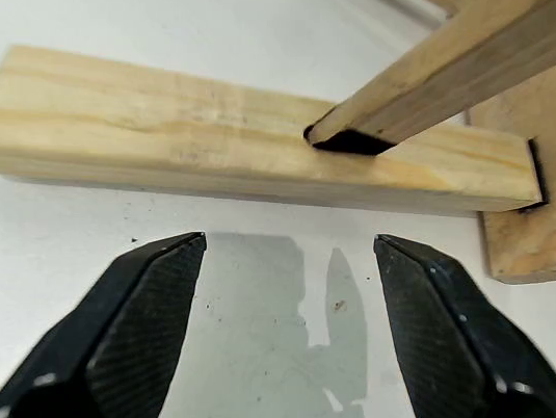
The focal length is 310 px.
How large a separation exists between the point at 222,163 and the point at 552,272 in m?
0.16

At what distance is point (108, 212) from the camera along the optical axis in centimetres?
11.7

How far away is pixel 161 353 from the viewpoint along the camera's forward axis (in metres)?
0.07

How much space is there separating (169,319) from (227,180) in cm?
4.9

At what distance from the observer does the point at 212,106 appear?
108mm

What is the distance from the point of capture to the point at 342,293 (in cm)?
13.6

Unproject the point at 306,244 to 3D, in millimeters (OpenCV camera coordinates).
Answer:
(12, 16, 137)

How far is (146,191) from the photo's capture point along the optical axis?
123 mm

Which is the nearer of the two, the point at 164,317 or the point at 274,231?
the point at 164,317

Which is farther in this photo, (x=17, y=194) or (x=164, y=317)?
(x=17, y=194)

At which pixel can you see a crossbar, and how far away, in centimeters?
(465, 55), 6.5 centimeters

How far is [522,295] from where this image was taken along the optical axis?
0.17 m

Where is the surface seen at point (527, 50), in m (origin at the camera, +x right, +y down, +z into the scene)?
(0.051, -0.033, 0.064)

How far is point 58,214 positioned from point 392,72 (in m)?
0.11

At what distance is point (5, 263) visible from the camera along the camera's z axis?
10.1cm

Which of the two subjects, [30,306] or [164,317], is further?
[30,306]

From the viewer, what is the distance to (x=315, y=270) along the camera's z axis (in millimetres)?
136
